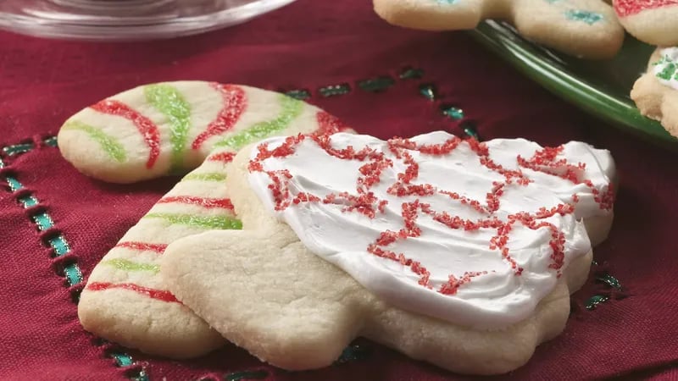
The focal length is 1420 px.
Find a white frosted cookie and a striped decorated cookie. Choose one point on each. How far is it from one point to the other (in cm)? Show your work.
White frosted cookie: pixel (397, 247), depth ≈ 26.4 cm
Striped decorated cookie: pixel (186, 208), depth ≈ 28.4 cm
Difference in the image plane ≈ 4.2 cm
Depth difference = 28.4 − 26.4 = 2.0 cm
Distance = √(difference in the image plane² + depth difference²) = √(4.2² + 2.0²) = 4.7 cm
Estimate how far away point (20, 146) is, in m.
0.32
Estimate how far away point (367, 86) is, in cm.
34.6
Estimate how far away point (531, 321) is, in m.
0.26
